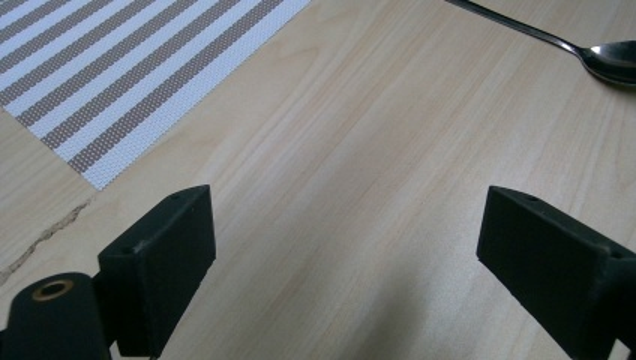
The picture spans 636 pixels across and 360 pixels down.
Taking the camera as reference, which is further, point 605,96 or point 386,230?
point 605,96

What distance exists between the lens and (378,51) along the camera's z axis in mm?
187

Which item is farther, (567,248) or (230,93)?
(230,93)

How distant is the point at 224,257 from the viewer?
138 millimetres

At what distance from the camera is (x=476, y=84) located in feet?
0.578

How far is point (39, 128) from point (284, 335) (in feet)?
0.536

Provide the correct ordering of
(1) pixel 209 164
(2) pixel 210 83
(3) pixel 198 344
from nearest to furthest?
(3) pixel 198 344 → (1) pixel 209 164 → (2) pixel 210 83

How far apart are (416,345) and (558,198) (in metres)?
0.094

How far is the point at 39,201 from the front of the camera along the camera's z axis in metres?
0.150

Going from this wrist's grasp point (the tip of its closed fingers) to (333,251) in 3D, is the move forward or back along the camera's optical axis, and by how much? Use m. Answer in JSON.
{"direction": "forward", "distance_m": 0.025}

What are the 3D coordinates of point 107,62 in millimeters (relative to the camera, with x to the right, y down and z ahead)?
(-122, -68, 187)

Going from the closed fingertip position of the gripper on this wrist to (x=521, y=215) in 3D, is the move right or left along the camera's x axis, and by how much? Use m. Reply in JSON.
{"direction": "right", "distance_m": 0.039}

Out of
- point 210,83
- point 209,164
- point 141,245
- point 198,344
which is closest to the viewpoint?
point 141,245

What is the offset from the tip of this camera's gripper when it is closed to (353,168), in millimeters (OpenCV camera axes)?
(7, -13, 42)

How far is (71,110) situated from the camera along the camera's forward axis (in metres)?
0.172

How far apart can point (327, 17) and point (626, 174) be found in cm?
17.7

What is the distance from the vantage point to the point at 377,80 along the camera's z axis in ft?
0.585

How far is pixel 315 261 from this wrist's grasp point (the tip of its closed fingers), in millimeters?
37

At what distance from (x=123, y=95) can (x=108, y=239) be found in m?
0.081

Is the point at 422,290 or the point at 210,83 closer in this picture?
the point at 422,290

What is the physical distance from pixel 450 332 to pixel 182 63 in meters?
0.190

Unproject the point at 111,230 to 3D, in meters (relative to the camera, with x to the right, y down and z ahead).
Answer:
(-0.092, 0.022, 0.144)

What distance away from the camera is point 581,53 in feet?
0.600

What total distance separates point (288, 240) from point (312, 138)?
5.3cm

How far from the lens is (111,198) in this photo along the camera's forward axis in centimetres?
15.0

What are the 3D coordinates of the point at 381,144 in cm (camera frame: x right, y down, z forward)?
(3.1, -1.8, 16.1)

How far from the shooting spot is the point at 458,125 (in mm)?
165
